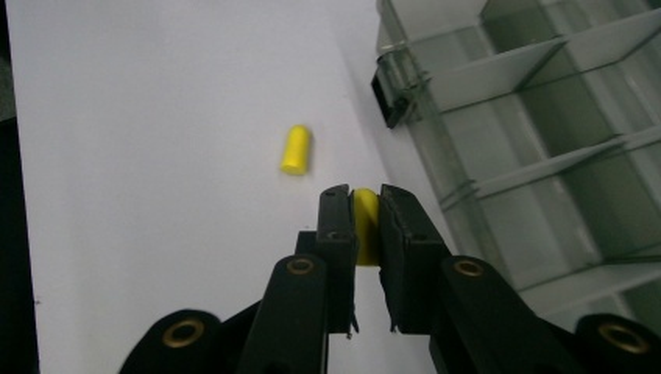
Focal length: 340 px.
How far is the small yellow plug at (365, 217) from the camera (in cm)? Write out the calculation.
Real size ≈ 2.1 cm
Edge pixels: (365, 189), (365, 265)
Apparent size = 265 − 189 = 76 px
Distance from the camera = focal length × real size ÷ apparent size = 340 × 2.1 ÷ 76 = 9.4 cm
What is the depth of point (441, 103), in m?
0.166
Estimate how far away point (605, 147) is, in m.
0.132
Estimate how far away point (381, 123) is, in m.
0.179
